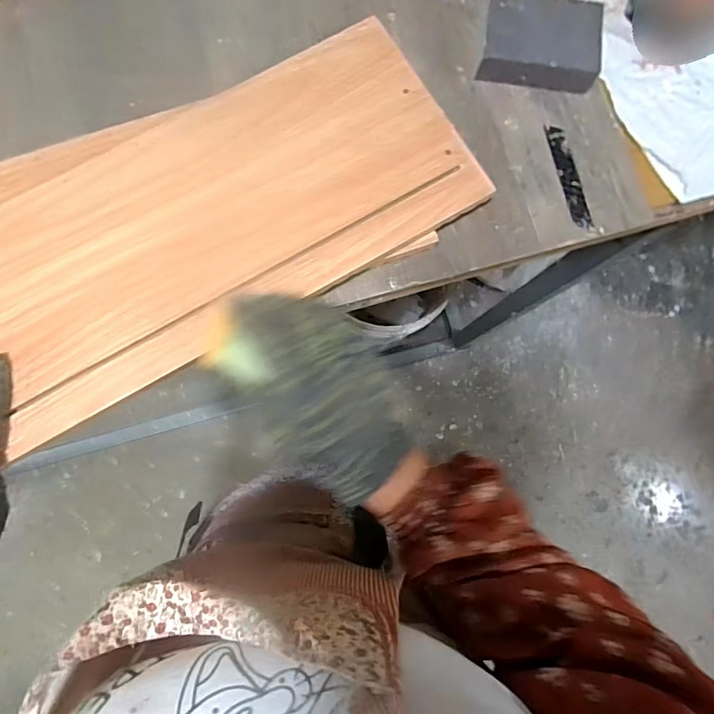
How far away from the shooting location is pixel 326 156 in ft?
1.198

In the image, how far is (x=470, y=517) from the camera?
0.954 ft

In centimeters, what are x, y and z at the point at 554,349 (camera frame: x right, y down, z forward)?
(51.4, -2.0, 126.6)

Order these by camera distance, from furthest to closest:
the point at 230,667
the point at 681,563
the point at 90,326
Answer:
the point at 681,563, the point at 90,326, the point at 230,667

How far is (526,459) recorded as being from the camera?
1.215 m

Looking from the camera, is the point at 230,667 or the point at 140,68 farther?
the point at 140,68

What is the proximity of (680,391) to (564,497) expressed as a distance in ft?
1.375

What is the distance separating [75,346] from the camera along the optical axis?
0.323 meters

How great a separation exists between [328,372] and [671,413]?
1.300 m

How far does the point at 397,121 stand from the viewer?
37.5 cm

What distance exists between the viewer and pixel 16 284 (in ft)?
1.082

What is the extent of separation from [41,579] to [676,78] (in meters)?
1.487

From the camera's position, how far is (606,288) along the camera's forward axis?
1299mm

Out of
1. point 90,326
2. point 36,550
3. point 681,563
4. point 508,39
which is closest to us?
point 90,326

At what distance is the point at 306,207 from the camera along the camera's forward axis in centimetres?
35.7

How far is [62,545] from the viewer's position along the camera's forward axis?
1086mm

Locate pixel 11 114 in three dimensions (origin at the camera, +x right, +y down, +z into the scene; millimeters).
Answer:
(-306, -214, 377)

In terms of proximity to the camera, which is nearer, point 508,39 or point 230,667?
point 230,667

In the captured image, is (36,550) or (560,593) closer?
(560,593)

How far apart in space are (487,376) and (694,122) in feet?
2.798

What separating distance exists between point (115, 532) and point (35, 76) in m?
1.069

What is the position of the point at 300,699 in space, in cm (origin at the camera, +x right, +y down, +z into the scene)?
(-2.5, 14.7, 19.2)

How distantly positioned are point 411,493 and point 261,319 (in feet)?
0.481
